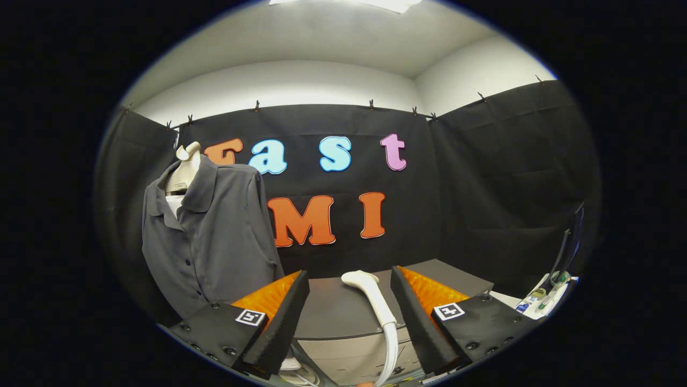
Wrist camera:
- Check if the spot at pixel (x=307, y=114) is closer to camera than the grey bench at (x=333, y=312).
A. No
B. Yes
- A
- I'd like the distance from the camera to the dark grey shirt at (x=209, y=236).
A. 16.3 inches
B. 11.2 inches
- B
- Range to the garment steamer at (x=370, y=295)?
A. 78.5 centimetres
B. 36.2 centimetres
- B
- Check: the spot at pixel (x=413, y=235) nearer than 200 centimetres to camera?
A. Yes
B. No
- A
